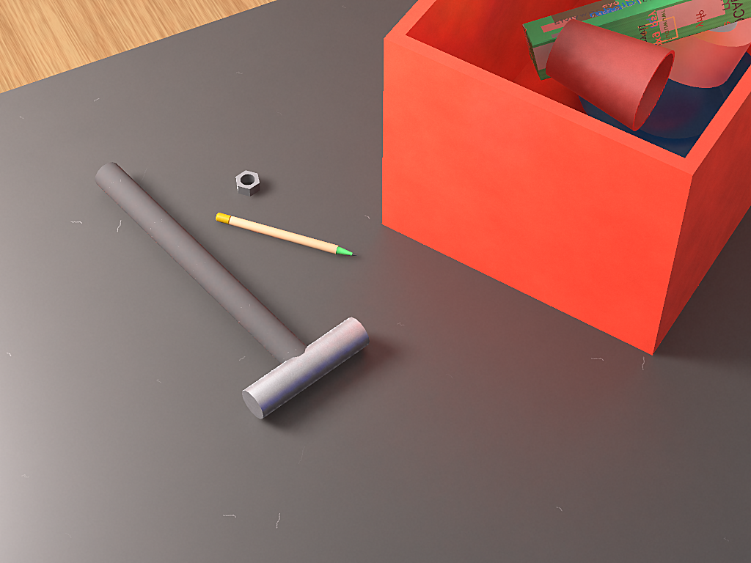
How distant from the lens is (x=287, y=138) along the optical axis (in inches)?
61.05

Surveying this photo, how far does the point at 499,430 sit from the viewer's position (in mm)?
1358

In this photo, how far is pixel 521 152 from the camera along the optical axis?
1319mm

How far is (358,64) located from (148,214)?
0.892ft

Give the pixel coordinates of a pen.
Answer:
(281, 234)

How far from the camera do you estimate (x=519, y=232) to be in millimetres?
1389

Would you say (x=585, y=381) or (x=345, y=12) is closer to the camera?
(x=585, y=381)

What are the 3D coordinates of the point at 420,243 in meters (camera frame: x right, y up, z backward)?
(0.039, 0.033, -1.476)

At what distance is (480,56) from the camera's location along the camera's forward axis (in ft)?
4.877

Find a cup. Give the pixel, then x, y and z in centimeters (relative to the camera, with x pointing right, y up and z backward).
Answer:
[611,70], at (18.9, 16.9, -138.5)

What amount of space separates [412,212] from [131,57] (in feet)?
1.118

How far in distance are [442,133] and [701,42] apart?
0.284 meters

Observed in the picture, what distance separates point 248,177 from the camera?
1513mm

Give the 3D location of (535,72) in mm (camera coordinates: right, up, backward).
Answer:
(148, 193, -1599)

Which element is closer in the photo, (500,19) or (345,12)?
(500,19)

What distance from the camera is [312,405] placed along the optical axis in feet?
4.502

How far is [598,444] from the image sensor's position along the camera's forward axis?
1.350 metres

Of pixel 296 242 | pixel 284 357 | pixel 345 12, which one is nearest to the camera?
pixel 284 357

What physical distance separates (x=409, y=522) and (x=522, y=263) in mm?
245
